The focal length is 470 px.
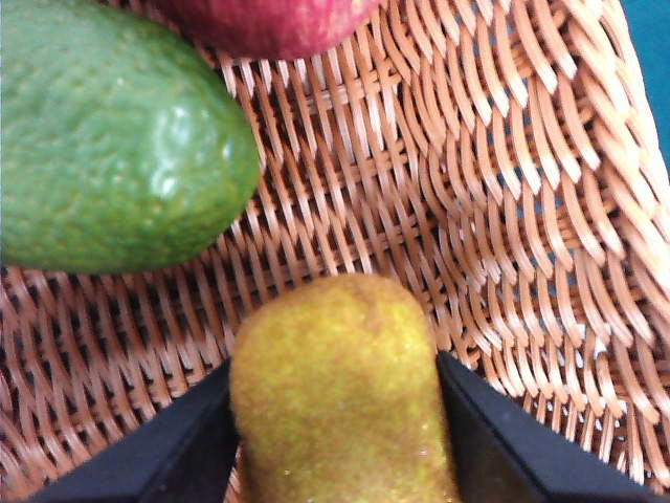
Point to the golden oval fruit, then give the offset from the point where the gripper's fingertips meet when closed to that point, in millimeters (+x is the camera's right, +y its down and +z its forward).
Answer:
(340, 393), offset (-1, -2, -32)

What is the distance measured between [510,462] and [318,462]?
1.35 inches

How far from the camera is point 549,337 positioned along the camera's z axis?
0.409 feet

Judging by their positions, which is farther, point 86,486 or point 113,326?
point 113,326

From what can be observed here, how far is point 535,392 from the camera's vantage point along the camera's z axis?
0.134 meters

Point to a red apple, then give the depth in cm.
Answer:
[267, 21], 9.2 cm

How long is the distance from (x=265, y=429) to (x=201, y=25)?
83mm

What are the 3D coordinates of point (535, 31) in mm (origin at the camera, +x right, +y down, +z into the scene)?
(43, -49, 107)

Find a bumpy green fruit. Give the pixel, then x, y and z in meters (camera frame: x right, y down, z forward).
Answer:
(115, 141), at (-0.043, -0.021, 0.091)

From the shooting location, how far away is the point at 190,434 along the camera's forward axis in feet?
0.282

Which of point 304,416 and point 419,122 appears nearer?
point 304,416

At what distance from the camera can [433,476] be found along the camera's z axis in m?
0.092

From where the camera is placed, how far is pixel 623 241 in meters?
0.105

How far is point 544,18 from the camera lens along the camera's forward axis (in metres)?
0.103

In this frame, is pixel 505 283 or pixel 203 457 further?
pixel 505 283

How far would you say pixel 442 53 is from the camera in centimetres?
12.6

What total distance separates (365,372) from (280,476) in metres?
0.025

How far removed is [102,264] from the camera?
0.339ft

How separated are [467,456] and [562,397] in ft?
0.144

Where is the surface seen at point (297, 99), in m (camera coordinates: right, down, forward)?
(-0.013, -0.044, 0.137)
